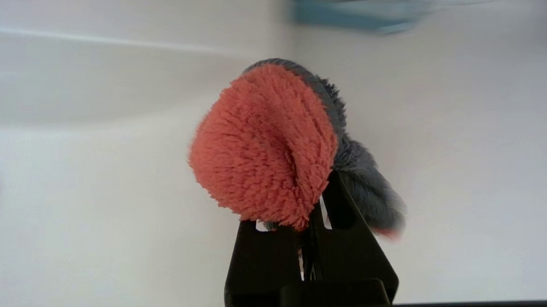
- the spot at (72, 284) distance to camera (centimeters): 26.5
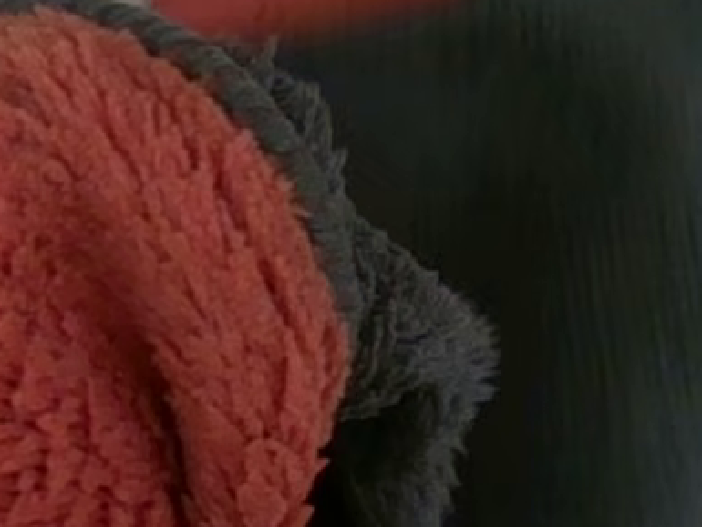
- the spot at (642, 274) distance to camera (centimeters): 19.5
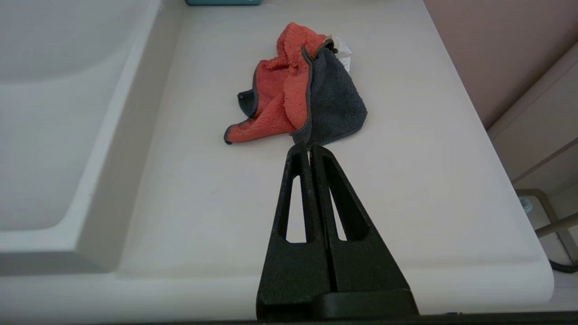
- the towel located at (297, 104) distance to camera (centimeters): 31.3
